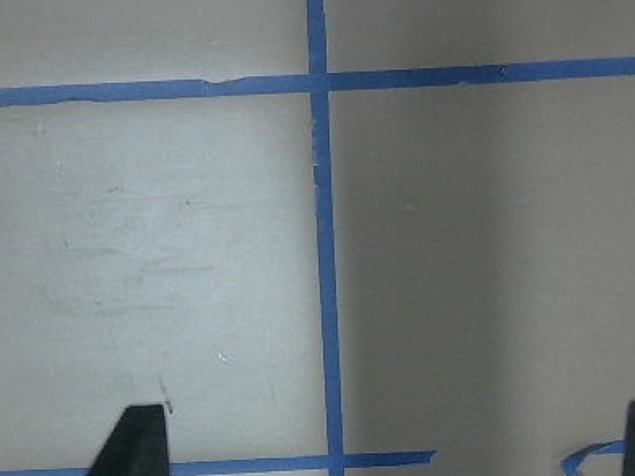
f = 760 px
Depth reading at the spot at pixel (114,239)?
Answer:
~44.1 centimeters.
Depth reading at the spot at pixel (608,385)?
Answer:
~46.5 centimeters.
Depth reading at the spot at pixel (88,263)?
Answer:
~44.5 centimeters.
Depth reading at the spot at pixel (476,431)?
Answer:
~47.5 centimeters.
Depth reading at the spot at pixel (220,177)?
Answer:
~43.0 centimeters.
